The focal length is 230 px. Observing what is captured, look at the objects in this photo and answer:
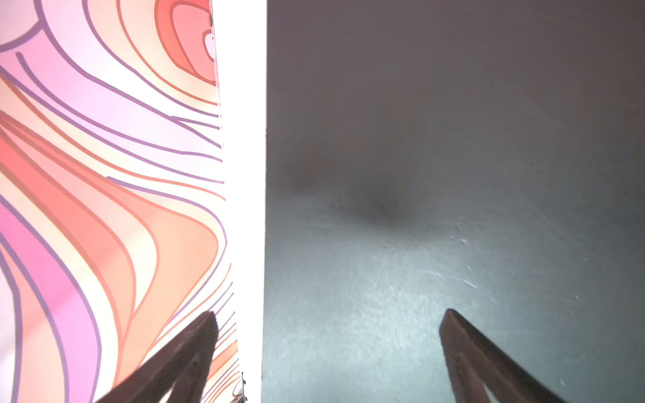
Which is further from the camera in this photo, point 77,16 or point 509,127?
point 77,16

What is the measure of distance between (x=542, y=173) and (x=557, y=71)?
0.174 feet

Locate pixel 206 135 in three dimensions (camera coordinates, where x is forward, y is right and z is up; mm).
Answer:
(305, -160, 79)

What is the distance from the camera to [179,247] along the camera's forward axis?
28.7cm

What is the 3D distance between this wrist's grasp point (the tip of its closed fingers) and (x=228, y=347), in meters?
0.35

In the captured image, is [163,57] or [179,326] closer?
[163,57]

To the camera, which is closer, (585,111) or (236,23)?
(585,111)

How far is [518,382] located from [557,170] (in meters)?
0.13

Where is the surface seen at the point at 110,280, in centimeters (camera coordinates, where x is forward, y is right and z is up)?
(22.9, -21.8, -7.8)

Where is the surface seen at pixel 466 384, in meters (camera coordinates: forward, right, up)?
(0.084, 0.053, -0.065)

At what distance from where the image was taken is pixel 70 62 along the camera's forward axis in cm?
19.1

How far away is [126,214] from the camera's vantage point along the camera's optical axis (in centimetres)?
23.5

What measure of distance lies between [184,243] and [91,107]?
0.531 ft

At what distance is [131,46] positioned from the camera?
22.6cm

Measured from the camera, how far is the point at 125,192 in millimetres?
233

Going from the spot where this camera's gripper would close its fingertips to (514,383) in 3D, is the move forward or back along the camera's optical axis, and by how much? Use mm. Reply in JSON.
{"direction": "back", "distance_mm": 34}

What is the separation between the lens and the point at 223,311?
0.35m

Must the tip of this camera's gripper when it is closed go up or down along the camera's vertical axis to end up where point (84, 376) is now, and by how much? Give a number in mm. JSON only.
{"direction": "down", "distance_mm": 110}

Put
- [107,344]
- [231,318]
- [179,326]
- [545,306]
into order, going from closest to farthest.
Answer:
[545,306]
[107,344]
[179,326]
[231,318]

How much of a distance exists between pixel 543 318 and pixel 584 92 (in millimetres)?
130

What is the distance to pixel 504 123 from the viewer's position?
139 mm

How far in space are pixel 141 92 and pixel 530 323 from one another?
388 millimetres

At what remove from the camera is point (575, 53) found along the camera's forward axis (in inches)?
4.76

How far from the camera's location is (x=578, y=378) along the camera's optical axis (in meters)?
0.14

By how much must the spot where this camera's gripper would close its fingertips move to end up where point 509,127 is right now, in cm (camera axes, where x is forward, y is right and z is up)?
(4.4, 11.5, 9.2)

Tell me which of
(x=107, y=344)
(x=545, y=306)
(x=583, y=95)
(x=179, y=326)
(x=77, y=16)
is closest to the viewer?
(x=583, y=95)

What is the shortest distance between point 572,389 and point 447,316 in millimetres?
141
